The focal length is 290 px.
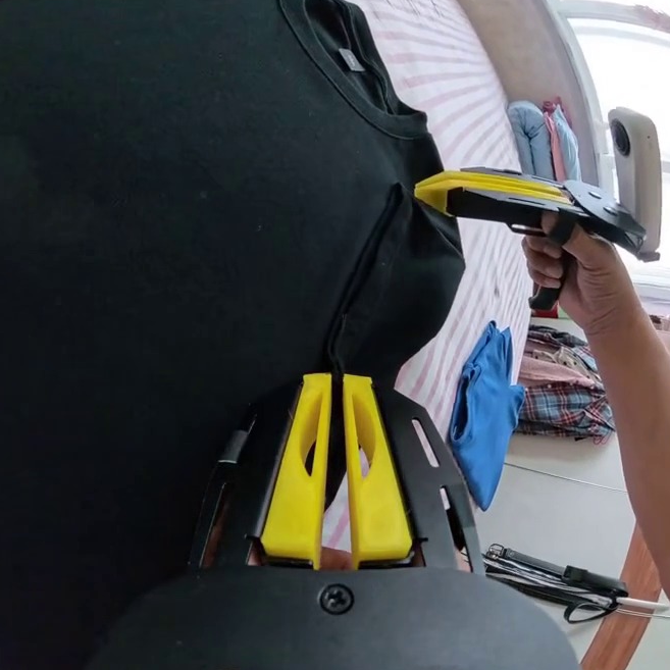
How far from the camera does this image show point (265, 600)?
0.123ft

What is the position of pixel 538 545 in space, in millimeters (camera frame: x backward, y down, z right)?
(-787, 828, 870)

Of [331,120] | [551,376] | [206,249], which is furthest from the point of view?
[551,376]

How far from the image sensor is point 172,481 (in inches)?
4.33

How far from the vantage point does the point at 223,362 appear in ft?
0.429

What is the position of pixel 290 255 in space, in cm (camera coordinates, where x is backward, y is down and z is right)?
(-15.6, -4.5, -2.5)

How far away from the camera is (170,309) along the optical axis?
0.367 ft

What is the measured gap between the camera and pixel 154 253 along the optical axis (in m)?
0.105

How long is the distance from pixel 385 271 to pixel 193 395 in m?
0.156

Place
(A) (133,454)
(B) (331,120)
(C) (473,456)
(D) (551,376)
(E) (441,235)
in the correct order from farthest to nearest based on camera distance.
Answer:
(D) (551,376)
(C) (473,456)
(E) (441,235)
(B) (331,120)
(A) (133,454)

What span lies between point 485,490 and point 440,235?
0.473 metres

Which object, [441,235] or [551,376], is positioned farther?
[551,376]

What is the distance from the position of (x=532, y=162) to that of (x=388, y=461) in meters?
1.217

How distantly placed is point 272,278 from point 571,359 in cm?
145.7

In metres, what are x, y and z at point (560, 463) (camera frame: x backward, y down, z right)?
(-0.969, 0.538, 1.039)

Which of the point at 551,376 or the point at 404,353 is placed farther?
the point at 551,376

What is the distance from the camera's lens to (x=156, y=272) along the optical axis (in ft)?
0.349

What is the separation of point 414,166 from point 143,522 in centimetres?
33.0

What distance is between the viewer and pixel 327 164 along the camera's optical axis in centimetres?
17.2

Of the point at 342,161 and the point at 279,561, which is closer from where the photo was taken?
the point at 279,561

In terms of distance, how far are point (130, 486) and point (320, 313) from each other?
139 mm

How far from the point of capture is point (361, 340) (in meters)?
0.198

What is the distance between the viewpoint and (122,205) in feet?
0.307
